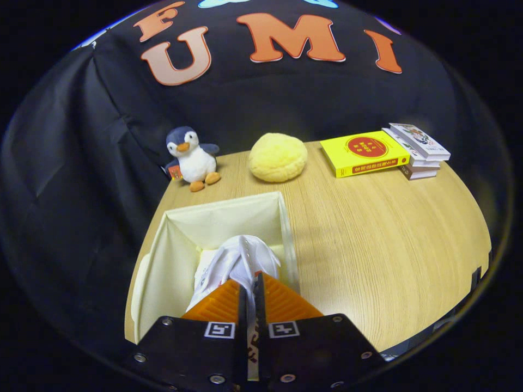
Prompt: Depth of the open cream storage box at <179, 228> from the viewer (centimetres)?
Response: about 27.7 cm

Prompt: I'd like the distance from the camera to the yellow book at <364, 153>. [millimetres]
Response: about 450 mm

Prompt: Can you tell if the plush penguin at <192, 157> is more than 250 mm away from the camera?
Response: yep

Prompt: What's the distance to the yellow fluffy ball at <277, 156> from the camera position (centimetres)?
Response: about 42.9 cm

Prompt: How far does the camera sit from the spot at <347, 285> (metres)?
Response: about 0.267 m

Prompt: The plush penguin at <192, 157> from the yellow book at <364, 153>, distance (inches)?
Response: about 19.8 in

